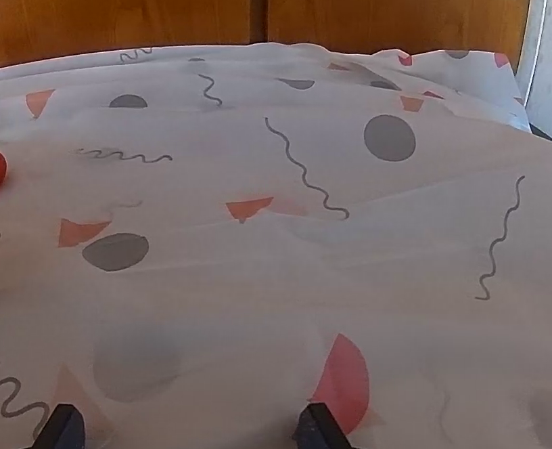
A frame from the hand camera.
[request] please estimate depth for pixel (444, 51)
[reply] 15.2 in
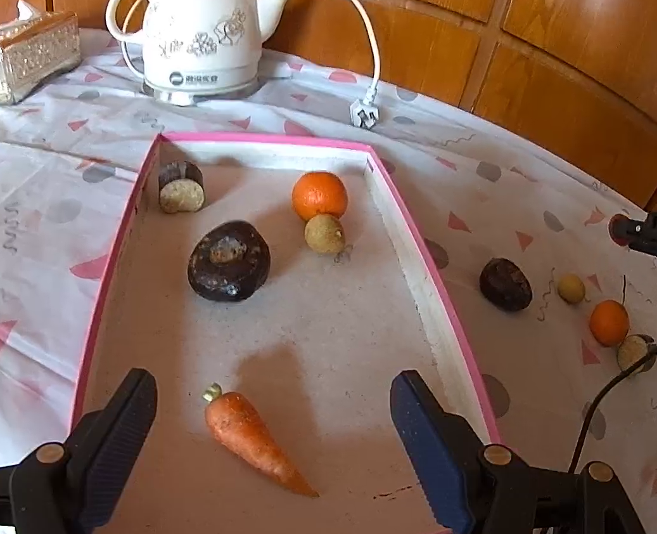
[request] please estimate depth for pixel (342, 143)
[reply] 13.0 in
